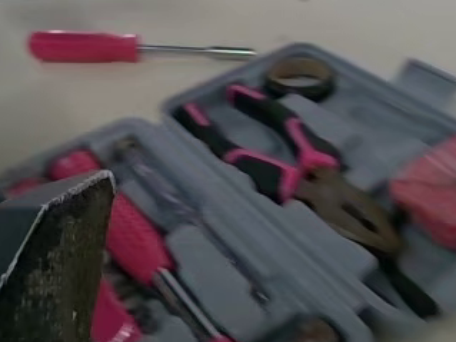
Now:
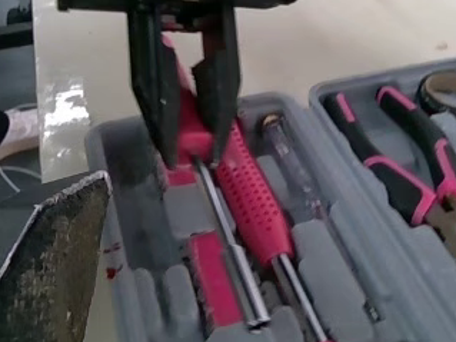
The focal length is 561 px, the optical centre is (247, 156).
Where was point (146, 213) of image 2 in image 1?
hidden
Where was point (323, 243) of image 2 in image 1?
[200, 246]
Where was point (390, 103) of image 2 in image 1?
[241, 100]
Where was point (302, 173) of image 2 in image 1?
[167, 187]
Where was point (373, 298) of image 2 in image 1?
[259, 282]
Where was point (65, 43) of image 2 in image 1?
out of view
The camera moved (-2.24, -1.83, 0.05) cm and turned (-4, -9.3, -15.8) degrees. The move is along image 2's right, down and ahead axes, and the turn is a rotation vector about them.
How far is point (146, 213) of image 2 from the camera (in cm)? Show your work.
In image 1: hidden, so can't triangulate
Depth by eye ≈ 27.1 cm
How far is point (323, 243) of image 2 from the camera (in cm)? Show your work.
In image 1: (200, 246)
Lens distortion: small
With the camera's turn undone = (200, 246) rotated by (4, 9.3, 15.8) degrees = (273, 203)
Disparity in x = 273 - 323 = -50 px
Pixels from centre = 273 - 247 = 26 px
Depth = (focal length * move right - pixels from centre * move ahead) / disparity = (561 * (-2.24) - 26 * 0.05) / (-50) = (-1256.64 - 1.3) / (-50) = -1257.94 / (-50) = 25.2 cm
